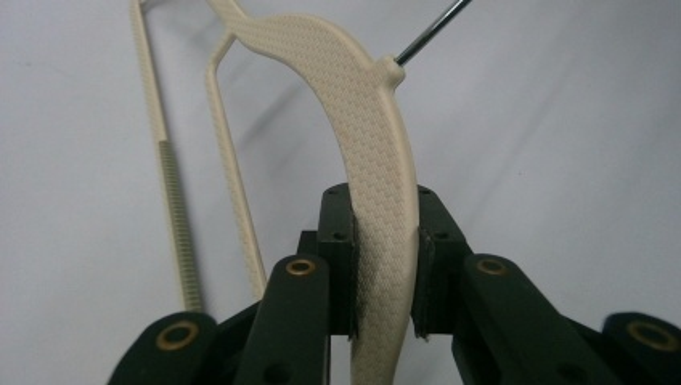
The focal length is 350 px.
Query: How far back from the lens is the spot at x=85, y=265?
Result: 16.2 cm
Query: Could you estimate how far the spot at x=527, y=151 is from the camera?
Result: 15.8 cm
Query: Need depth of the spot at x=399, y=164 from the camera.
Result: 7.3 cm
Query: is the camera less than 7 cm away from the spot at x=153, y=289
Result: nope
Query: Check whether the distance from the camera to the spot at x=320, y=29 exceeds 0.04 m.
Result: yep
